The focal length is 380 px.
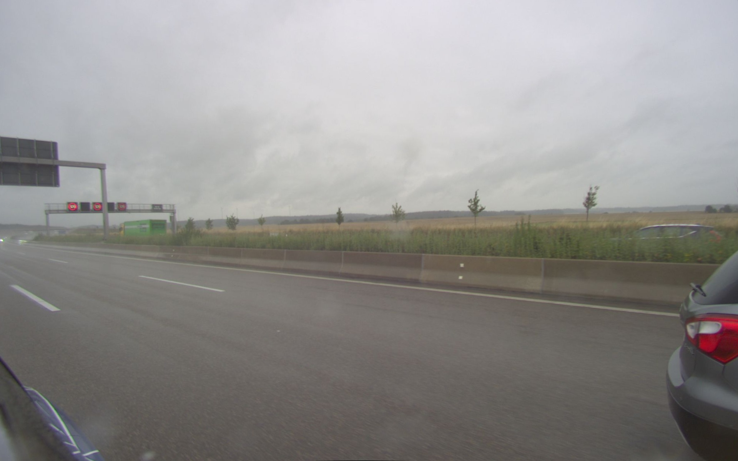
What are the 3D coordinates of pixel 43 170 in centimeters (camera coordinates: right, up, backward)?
(-2909, 515, -3484)

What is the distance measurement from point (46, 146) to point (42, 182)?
325cm

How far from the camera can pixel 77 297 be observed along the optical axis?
370 inches

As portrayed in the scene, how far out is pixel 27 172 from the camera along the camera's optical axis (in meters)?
34.1

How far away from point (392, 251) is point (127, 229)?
7193cm

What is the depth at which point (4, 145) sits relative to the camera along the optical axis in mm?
32973

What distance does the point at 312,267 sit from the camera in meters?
15.1

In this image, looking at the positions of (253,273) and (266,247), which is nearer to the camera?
(253,273)

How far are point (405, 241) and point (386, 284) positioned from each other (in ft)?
5.70

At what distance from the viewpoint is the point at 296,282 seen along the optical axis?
12.3m

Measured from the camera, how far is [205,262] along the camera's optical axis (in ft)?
69.0

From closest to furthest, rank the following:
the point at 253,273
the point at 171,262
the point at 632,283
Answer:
the point at 632,283 → the point at 253,273 → the point at 171,262

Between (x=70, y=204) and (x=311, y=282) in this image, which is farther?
(x=70, y=204)

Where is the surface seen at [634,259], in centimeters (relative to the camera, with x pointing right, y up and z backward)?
(611, -67, -864)

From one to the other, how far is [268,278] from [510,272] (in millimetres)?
8073

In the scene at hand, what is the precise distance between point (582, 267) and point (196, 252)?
64.3 ft

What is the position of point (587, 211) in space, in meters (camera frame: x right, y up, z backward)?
(18.10, 1.37, -30.98)

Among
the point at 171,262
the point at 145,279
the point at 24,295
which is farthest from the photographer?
the point at 171,262

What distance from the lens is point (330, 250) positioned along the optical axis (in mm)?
14984

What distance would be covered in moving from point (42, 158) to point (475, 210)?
1591 inches

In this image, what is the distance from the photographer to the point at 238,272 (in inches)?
628

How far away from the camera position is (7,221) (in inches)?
148
